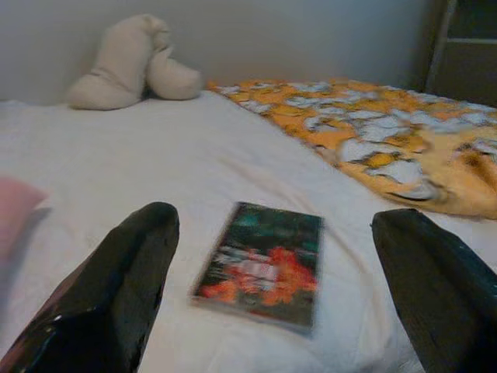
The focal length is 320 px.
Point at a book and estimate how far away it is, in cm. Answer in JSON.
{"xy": [265, 264], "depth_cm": 40.5}
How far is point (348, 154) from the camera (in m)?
0.716
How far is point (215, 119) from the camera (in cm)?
96.9
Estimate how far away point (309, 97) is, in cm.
118.9
